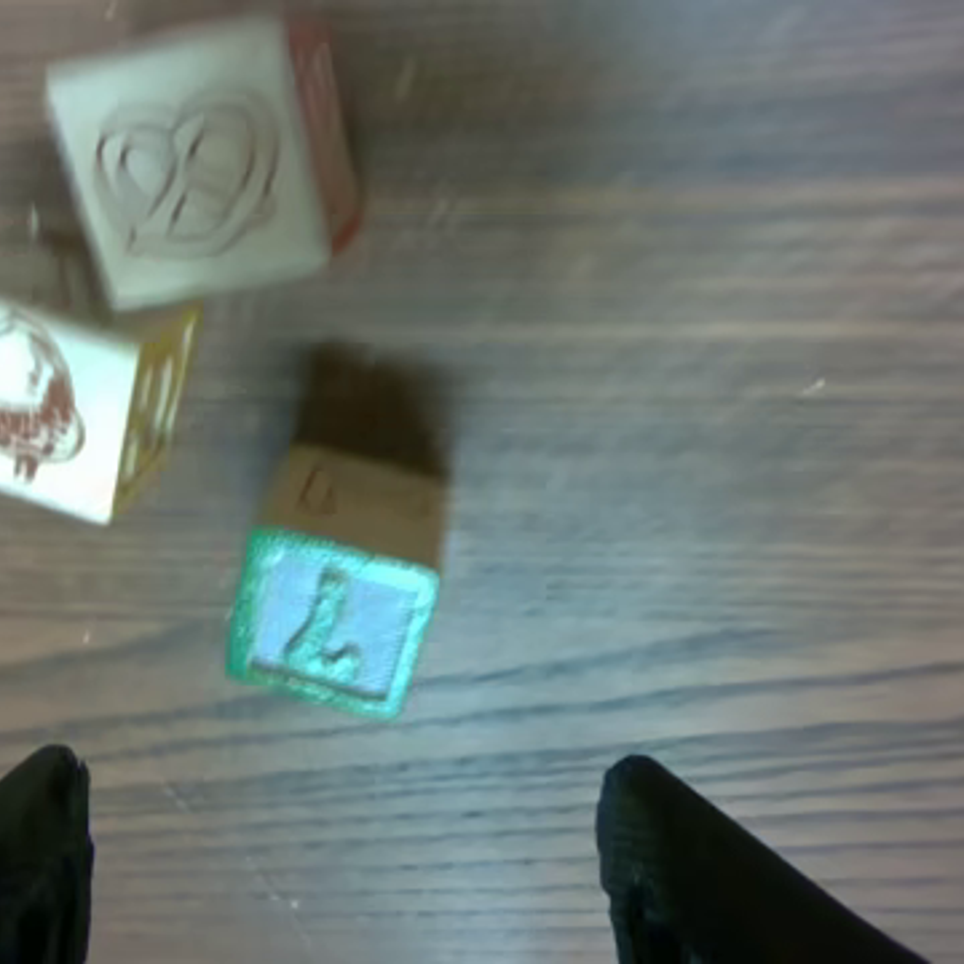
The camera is fourteen centimetres above the table.
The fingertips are seven centimetres off the table.
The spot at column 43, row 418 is three centimetres above the table.
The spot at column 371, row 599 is three centimetres above the table.
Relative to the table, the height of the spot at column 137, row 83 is three centimetres.
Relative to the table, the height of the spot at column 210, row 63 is three centimetres.
